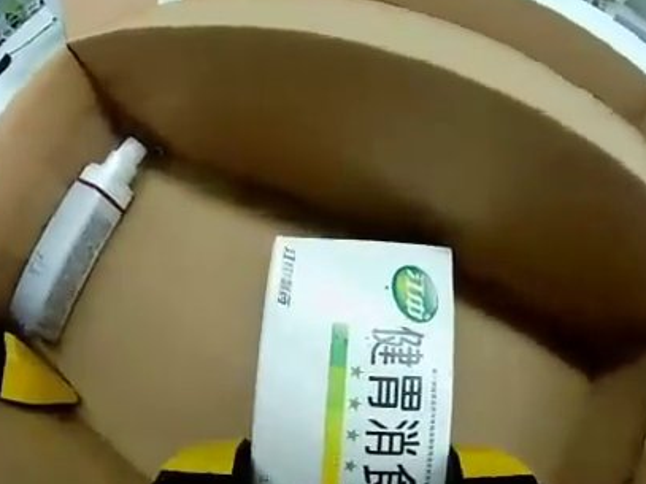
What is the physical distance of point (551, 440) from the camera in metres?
0.103

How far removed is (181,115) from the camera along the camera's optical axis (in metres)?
0.132

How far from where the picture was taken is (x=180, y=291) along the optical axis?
0.469 feet

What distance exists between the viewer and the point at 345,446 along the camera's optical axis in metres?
0.086

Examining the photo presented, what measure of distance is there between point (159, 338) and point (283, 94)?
11.4 centimetres

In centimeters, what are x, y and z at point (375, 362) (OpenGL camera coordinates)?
(1.6, -3.6, -9.6)

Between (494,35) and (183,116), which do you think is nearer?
(183,116)

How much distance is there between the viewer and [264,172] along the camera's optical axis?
0.145m

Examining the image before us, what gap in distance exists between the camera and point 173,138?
155mm

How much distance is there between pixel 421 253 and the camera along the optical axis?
111mm

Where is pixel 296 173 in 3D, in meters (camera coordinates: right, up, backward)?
(-0.011, 0.028, -0.135)

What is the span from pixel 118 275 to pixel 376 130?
5.52 inches

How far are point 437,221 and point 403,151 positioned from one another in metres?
0.032

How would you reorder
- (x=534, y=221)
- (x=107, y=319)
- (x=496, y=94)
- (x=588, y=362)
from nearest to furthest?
(x=496, y=94), (x=534, y=221), (x=588, y=362), (x=107, y=319)

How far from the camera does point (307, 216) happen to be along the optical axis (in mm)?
153

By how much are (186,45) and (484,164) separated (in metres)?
0.101

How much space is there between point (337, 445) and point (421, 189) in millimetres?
85

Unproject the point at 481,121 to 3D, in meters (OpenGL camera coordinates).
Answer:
(0.038, 0.031, -0.072)

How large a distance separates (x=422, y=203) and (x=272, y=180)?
69 mm

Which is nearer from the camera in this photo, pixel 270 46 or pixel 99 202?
pixel 270 46

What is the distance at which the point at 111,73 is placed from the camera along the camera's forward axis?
121 millimetres

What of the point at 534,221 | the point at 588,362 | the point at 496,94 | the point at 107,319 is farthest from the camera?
the point at 107,319
